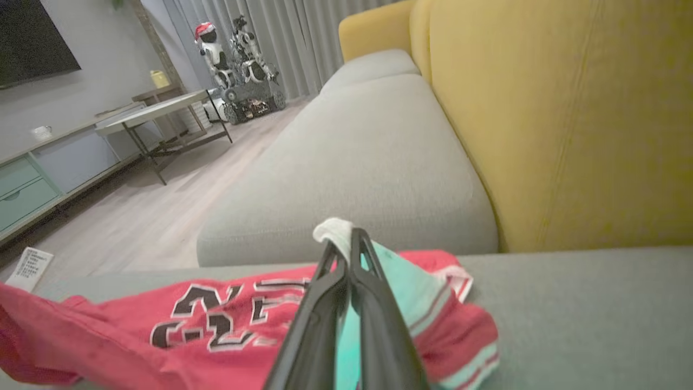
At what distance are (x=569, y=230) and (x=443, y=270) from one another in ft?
0.655

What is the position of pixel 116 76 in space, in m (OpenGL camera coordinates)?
(-2.198, 1.348, -2.449)

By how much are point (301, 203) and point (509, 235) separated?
0.343 meters

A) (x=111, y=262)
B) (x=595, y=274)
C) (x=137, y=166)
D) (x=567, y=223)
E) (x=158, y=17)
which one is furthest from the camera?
(x=158, y=17)

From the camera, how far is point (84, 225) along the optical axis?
1643 mm

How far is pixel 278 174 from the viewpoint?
581mm

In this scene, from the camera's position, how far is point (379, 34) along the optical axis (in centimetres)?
223.7

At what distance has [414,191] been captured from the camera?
436mm

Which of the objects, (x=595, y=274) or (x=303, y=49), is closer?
(x=595, y=274)

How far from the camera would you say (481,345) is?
17.6 cm

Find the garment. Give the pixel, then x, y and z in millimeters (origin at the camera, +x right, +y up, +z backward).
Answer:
(108, 330), at (-170, -81, -184)

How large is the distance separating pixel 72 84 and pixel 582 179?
3282 mm

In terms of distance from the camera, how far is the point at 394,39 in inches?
87.54

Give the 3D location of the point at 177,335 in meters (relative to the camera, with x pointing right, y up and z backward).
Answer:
(-0.136, -0.095, -0.210)

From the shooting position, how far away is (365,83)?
1.219 metres

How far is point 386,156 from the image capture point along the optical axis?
1.750 ft

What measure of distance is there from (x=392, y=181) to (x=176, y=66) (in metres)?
3.785

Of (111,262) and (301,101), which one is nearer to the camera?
(111,262)

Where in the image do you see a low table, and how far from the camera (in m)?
[156, 108], 1.755 m
